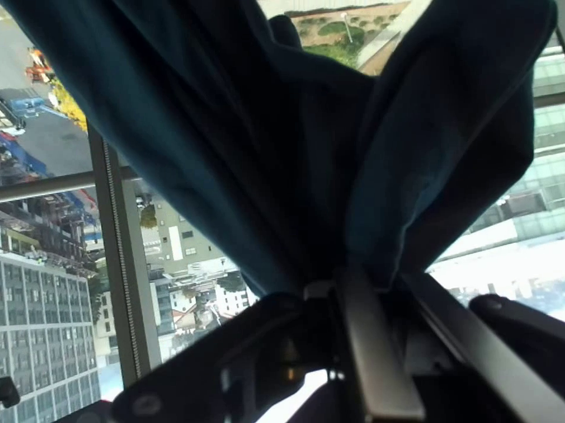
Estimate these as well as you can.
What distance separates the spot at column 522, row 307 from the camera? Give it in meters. ~0.119 m
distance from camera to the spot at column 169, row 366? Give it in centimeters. ~9.1 cm
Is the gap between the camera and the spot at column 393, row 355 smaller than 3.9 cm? No
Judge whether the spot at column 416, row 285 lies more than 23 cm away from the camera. No
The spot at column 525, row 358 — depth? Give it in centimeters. ~10.9 cm
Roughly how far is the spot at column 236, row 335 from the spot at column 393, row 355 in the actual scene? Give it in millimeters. ~36 mm
